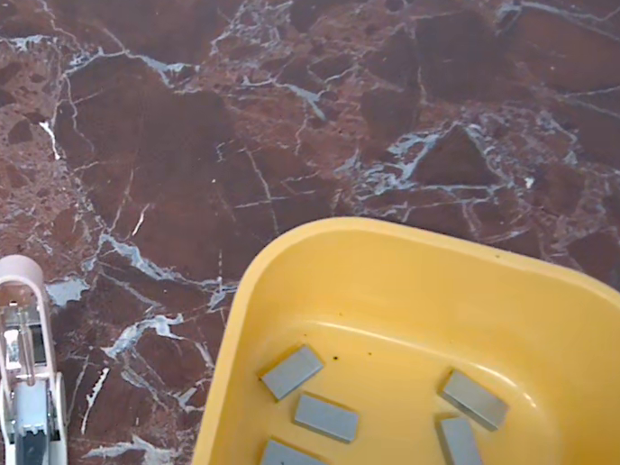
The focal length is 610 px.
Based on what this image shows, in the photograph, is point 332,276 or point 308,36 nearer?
point 332,276

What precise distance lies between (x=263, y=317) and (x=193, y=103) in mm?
146

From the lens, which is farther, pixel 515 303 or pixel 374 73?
pixel 374 73

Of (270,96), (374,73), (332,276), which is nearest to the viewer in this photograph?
(332,276)

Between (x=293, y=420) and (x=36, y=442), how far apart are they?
116mm

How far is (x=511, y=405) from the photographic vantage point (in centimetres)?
31.2

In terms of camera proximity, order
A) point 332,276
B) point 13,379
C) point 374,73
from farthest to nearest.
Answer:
point 374,73, point 332,276, point 13,379

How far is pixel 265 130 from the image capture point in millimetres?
367

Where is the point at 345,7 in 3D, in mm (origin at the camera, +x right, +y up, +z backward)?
(15, 128, -428)

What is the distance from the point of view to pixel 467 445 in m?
0.294

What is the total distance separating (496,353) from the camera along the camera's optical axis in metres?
0.312

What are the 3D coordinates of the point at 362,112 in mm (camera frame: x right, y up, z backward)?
(24, 62, -389)

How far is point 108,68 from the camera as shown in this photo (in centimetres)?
36.3

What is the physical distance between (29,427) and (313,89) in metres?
0.246

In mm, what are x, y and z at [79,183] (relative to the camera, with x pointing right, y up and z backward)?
(-124, 27, -320)

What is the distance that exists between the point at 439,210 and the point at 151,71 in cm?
17.7

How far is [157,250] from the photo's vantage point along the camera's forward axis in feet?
1.024

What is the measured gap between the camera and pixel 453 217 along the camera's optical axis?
36.6 cm

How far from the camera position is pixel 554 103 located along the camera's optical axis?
0.423 m

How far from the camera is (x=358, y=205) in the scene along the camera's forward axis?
0.356 m

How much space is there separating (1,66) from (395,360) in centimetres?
27.1

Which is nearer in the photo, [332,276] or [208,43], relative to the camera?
[332,276]

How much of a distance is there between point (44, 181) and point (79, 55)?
8.9 centimetres
